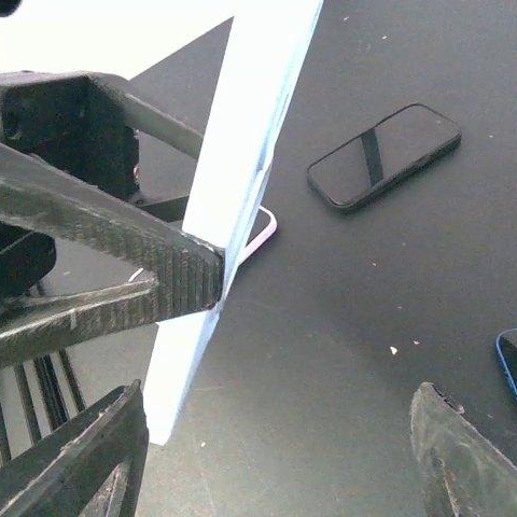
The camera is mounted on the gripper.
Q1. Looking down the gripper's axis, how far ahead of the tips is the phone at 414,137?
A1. 36.3 centimetres.

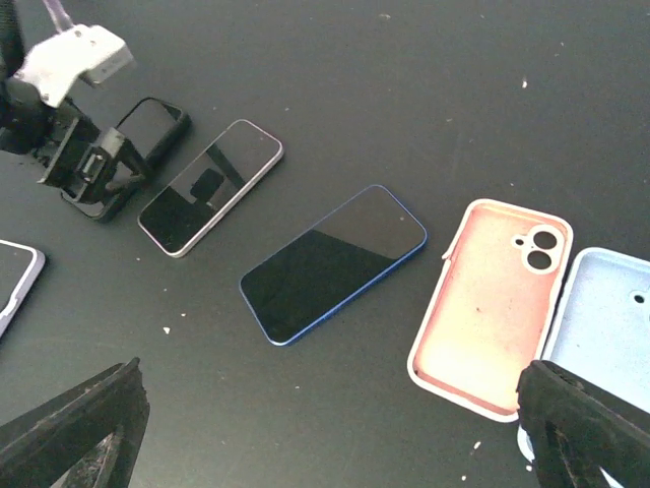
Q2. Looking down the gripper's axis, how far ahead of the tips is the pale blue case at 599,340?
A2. 13.4 centimetres.

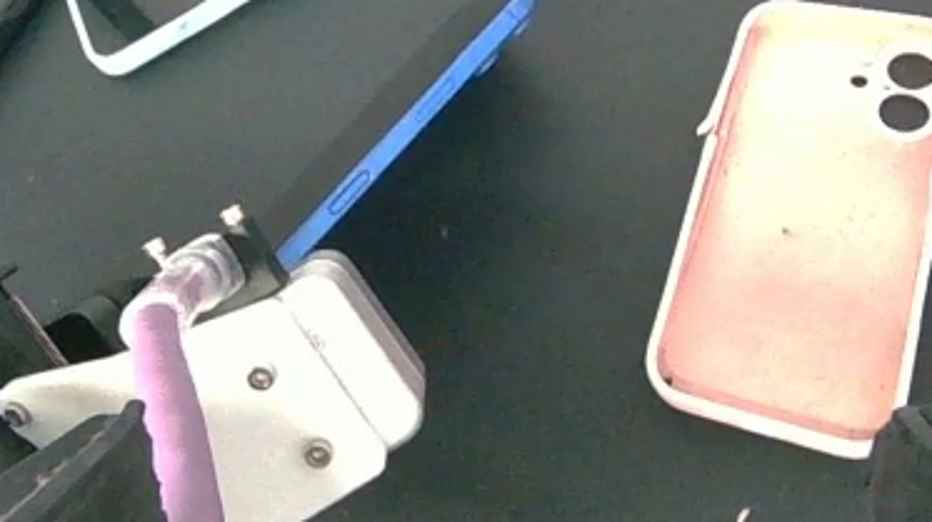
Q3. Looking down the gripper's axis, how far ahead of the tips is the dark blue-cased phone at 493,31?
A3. 24.8 centimetres.

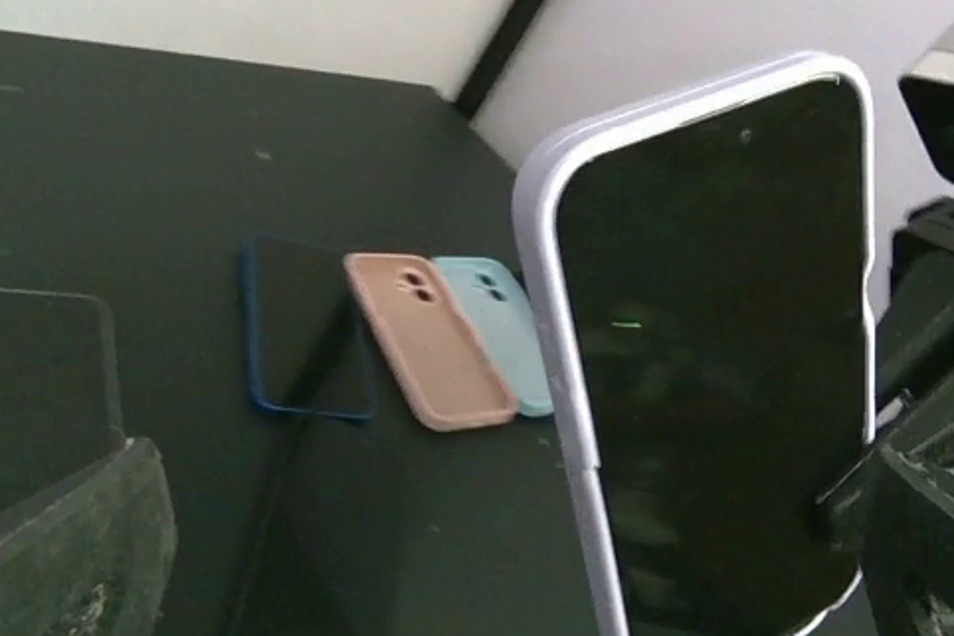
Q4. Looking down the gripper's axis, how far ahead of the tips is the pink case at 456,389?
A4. 34.2 centimetres.

